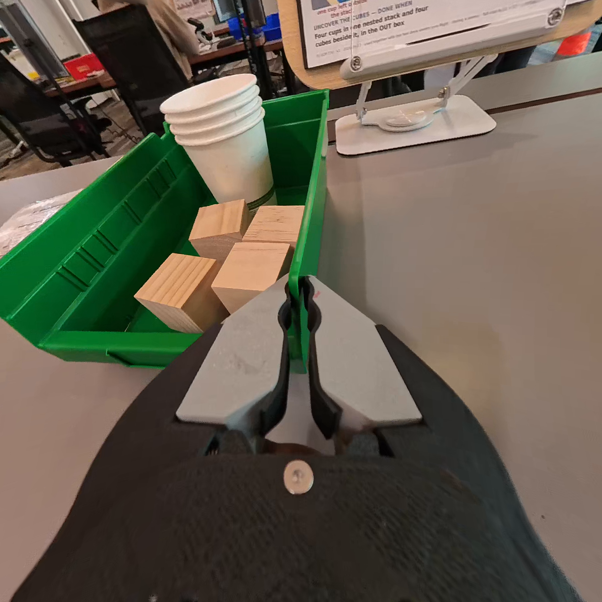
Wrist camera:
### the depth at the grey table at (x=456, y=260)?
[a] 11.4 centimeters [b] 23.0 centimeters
b

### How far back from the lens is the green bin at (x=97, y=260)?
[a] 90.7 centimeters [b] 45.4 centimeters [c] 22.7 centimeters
c

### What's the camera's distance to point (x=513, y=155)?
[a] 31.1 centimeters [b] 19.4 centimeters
a

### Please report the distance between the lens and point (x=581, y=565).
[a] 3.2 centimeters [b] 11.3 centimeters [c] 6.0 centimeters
b

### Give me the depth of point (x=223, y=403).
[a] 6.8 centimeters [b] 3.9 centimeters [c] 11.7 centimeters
a

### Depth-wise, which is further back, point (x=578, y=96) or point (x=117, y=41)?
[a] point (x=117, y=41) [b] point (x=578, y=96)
a

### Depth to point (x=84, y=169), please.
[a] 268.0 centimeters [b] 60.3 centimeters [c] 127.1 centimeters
b

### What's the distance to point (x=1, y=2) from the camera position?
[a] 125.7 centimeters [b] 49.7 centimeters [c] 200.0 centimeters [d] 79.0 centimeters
a

